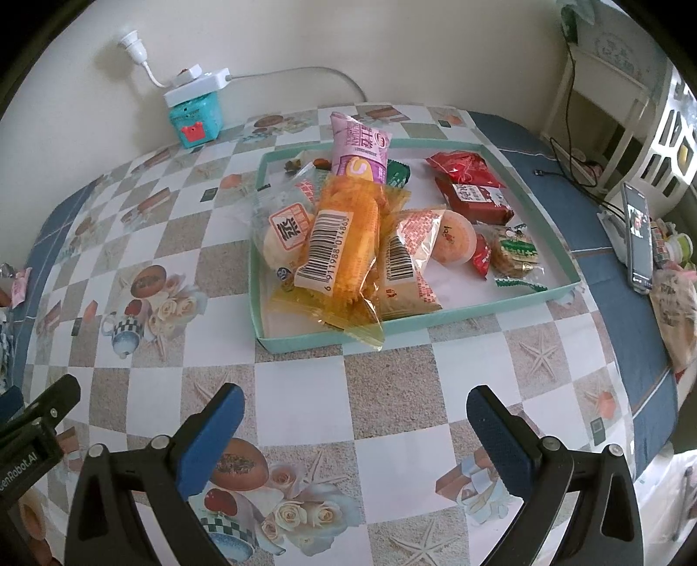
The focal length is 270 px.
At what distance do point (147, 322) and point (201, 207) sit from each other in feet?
0.497

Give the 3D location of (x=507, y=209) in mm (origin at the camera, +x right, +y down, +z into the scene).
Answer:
(159, -101, 231)

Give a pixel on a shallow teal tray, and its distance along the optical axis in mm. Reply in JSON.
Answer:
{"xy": [436, 320], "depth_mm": 186}

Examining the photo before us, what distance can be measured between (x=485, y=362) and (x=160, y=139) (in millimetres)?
655

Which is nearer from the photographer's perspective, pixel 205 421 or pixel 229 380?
pixel 205 421

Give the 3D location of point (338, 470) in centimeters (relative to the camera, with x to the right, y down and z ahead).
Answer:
(-1.0, 10.8, 15.3)

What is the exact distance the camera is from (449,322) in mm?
200

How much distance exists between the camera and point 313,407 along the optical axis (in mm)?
173

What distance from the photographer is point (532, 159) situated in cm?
34.3

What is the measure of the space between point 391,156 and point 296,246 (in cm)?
20.7

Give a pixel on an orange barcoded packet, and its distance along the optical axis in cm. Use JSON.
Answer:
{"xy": [338, 244], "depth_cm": 14.7}

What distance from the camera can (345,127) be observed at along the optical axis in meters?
0.198

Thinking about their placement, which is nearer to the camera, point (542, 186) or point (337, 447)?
point (337, 447)

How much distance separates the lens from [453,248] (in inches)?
8.25

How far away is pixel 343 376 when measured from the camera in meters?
0.184

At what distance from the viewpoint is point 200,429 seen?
0.070 meters

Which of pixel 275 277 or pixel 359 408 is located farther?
pixel 275 277

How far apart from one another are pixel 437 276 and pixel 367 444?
14.6 cm

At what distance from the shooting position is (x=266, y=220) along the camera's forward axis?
7.16 inches

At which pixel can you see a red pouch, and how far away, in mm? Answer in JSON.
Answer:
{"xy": [473, 187], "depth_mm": 242}
